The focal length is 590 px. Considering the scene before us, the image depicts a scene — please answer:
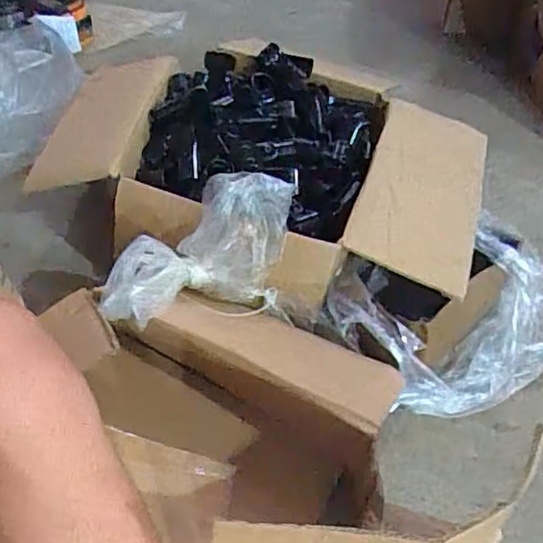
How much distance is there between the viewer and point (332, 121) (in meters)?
0.78

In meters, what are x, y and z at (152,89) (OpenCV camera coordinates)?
(-0.178, -0.272, 0.865)

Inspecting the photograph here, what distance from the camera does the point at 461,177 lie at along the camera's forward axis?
0.73 m

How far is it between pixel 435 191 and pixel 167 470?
0.45 m

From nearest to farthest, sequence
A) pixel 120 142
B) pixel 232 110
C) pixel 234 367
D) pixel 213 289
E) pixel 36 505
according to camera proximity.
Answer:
pixel 36 505
pixel 234 367
pixel 213 289
pixel 232 110
pixel 120 142

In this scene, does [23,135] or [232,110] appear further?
[23,135]

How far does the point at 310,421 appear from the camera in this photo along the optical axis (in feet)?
1.76

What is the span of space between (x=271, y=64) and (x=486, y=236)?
1.287 feet

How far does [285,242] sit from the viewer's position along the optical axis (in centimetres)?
65.0

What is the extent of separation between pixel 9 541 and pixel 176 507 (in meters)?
0.17

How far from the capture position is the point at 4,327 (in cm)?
39.3

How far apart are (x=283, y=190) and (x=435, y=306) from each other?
0.21 metres

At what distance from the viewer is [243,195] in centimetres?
62.3

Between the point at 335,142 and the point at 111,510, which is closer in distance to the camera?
the point at 111,510

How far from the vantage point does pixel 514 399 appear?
0.69 meters

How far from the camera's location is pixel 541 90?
103.2 cm

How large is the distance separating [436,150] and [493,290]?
0.19 meters

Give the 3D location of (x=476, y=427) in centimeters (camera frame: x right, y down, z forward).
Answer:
(21.7, 16.7, 67.2)

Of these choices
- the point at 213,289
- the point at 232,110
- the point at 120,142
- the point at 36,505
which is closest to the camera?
the point at 36,505

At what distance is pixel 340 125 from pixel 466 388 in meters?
0.35

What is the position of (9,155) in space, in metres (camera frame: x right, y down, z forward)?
(-0.412, -0.182, 0.891)

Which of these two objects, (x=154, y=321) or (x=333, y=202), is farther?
(x=333, y=202)

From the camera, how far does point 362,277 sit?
2.188 feet
